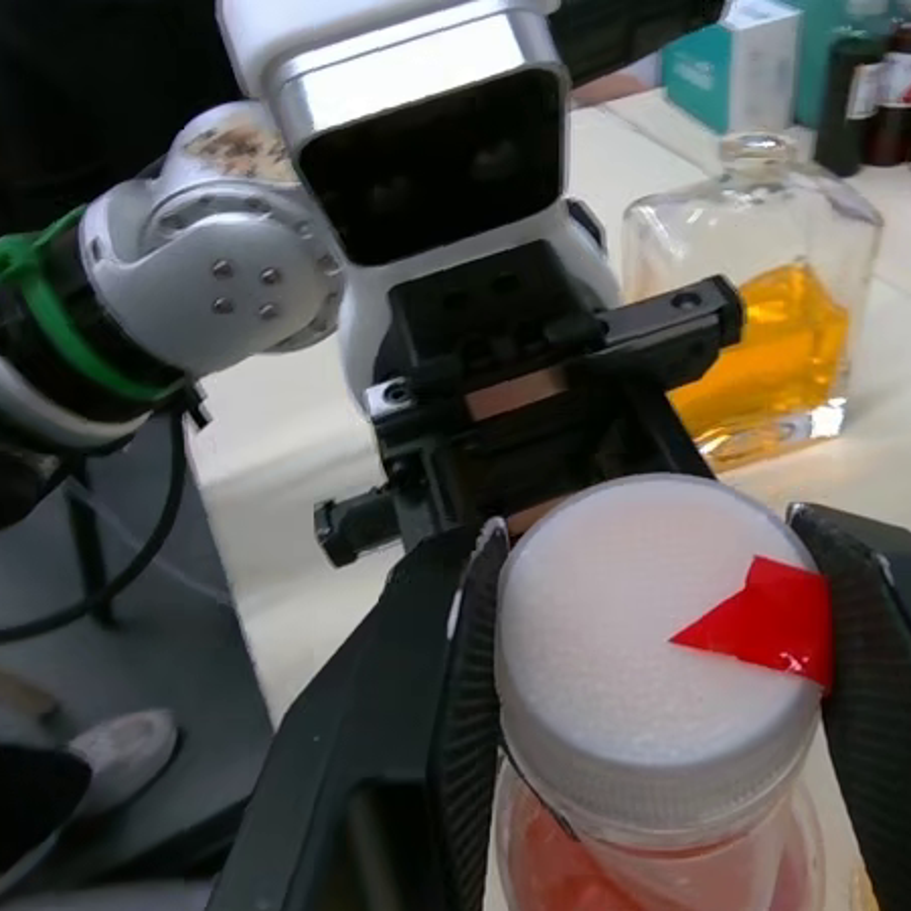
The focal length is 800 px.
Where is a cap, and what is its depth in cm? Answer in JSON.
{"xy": [642, 733], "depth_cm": 7.7}
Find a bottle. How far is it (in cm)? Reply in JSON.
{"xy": [778, 223], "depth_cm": 31.0}
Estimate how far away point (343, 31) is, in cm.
10.3
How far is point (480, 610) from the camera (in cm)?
8.4
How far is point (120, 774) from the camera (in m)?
1.077
